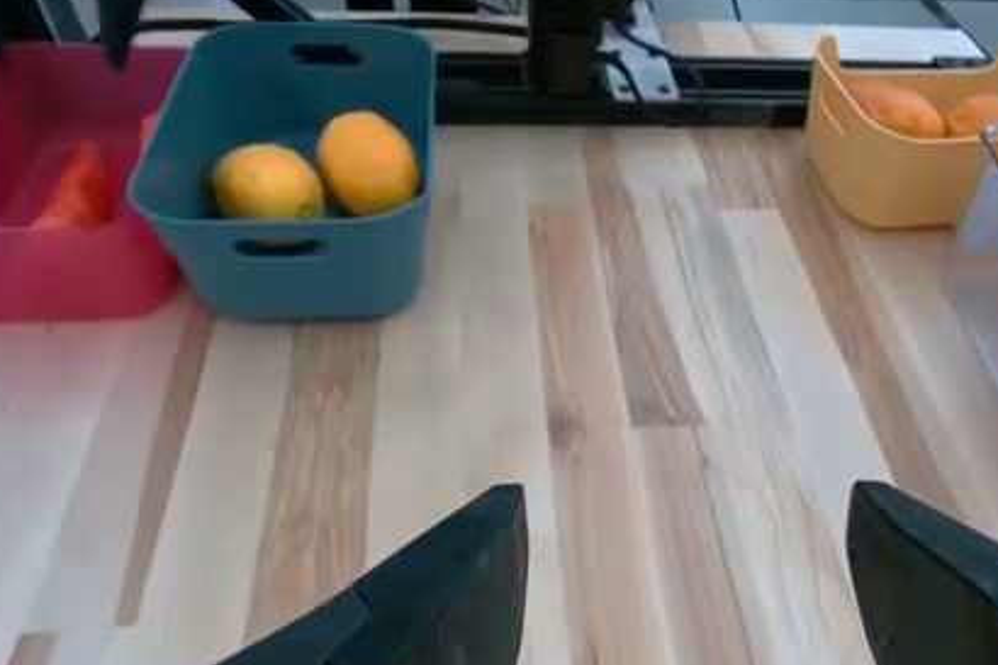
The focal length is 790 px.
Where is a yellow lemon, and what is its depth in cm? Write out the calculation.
Location: (366, 149)
Edges: (324, 172), (412, 150)
Size in the image = sqrt((412 - 324)^2 + (172 - 150)^2) = 91 px
Actual size: about 5.3 cm
Distance from the camera = focal length * actual size / size in the image = 790 * 5.3 / 91 = 46.0 cm
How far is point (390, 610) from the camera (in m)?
0.069
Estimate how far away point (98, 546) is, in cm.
34.3
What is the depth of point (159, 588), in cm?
33.3
